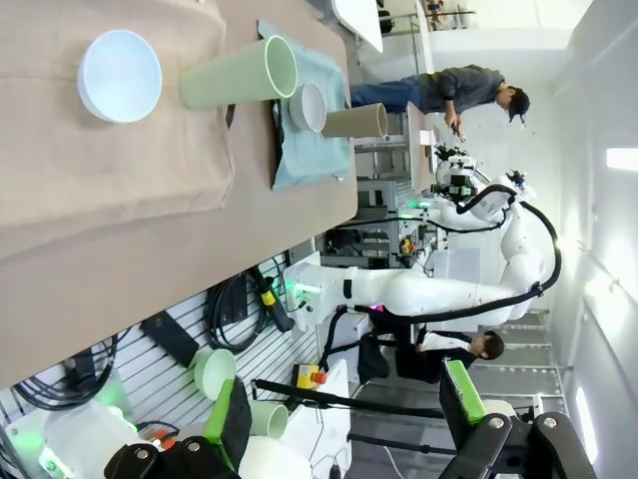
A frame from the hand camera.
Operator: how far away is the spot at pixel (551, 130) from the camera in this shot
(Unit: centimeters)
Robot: 370.8 cm
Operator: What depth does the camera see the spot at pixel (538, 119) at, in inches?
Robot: 146.9 in
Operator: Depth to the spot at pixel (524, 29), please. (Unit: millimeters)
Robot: 3232 mm
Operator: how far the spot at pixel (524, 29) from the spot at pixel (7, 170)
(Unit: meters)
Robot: 4.651 m
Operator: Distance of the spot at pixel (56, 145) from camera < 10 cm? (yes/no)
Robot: no
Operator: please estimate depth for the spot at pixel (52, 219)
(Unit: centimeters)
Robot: 34.2 cm
